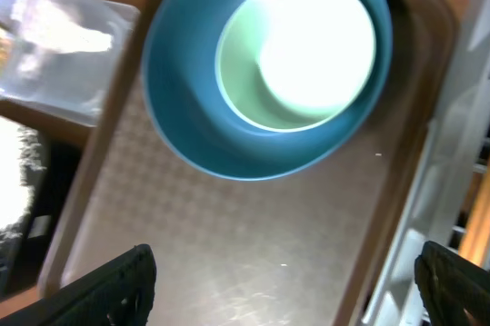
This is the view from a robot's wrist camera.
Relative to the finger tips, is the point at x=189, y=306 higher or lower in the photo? lower
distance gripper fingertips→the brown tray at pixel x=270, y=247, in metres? ~0.167 metres
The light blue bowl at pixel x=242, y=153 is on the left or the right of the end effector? left
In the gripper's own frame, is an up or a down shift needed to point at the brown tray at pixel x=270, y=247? down
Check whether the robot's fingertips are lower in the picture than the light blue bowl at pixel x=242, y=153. yes
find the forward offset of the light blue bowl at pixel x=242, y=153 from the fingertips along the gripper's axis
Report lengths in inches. ~6.6 inches
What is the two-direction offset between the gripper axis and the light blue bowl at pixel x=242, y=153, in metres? 0.035 metres to the left / 0.031 metres down
